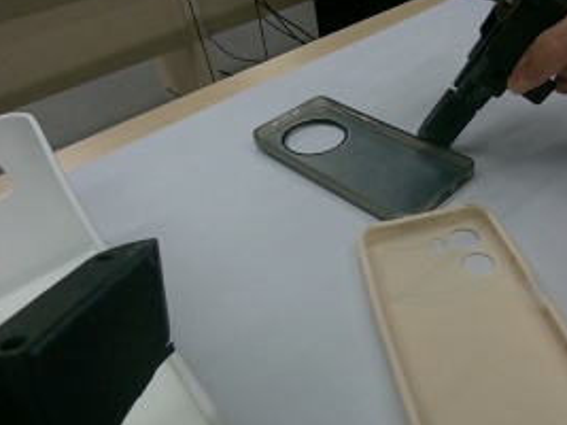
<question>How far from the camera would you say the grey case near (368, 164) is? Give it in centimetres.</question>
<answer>33.0 centimetres from the camera.</answer>
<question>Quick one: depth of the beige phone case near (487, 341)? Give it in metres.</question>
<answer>Approximately 0.202 metres.</answer>
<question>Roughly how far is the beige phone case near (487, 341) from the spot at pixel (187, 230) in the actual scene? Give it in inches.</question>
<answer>My estimate is 7.9 inches.</answer>
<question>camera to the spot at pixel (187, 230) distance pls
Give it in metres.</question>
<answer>Roughly 0.317 metres from the viewpoint.</answer>
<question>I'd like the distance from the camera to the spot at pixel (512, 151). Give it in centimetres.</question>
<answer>Somewhere near 31.4 centimetres.</answer>
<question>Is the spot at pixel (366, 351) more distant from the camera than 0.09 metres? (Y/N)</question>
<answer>Y</answer>
